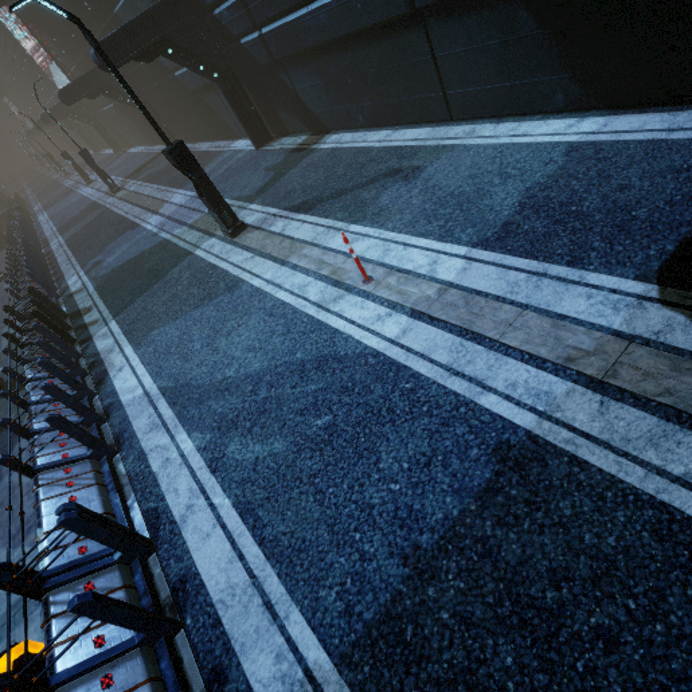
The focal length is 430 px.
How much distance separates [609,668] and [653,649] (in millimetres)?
320

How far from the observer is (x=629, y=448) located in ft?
12.2

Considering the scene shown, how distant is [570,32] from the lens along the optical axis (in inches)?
279

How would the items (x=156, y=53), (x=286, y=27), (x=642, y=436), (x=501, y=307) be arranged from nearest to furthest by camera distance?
(x=642, y=436) → (x=501, y=307) → (x=286, y=27) → (x=156, y=53)

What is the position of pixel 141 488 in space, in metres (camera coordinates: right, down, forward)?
(-3.07, 2.15, 6.41)

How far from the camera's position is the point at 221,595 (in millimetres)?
4579

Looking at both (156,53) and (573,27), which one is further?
(156,53)

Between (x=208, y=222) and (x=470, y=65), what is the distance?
839cm

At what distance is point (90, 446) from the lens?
6944 mm

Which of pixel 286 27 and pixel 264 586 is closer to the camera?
pixel 264 586

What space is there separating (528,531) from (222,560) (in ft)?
11.0

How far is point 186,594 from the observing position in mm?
4794

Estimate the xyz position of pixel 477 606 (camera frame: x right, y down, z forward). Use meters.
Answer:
(1.08, 2.15, 3.44)

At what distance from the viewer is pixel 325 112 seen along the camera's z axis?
44.2 feet

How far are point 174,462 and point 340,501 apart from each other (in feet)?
10.2

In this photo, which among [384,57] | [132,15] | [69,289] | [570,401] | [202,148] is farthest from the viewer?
[202,148]

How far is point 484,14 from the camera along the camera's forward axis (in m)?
7.90

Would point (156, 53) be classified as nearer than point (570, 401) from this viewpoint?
No

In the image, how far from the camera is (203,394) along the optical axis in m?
7.34

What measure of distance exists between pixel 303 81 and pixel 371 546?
13465 millimetres

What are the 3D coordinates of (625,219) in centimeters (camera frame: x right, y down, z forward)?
(362, -162, 560)

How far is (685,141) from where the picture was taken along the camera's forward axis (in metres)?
6.07

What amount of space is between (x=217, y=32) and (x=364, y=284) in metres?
12.3
